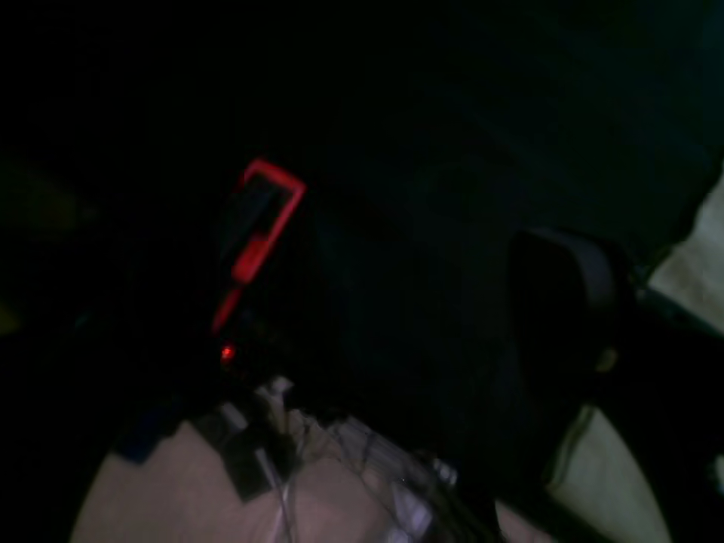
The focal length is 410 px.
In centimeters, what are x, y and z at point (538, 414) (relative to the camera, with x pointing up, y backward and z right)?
(-7.3, -20.5, 9.0)

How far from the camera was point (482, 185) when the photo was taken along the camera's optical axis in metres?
0.22

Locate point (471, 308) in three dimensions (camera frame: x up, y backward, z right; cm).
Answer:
(-1.9, -21.0, 5.7)

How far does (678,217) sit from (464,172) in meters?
0.13

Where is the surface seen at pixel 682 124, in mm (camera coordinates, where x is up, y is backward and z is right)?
(90, -244, 196)

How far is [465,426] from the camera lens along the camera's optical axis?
0.20 m

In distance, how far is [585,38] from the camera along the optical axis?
0.809 feet

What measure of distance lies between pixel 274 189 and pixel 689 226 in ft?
0.77

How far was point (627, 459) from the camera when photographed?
20.5 cm

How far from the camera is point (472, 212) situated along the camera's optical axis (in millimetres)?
219

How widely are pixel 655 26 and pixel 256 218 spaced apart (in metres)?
0.28

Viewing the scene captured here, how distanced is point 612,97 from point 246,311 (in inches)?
9.62

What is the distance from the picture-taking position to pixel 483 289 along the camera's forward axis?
0.21 metres

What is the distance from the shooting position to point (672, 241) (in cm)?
23.0

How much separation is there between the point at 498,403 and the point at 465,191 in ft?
0.37

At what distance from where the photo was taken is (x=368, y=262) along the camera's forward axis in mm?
208

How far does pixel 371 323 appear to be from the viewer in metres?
0.20

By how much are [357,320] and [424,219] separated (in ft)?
0.21
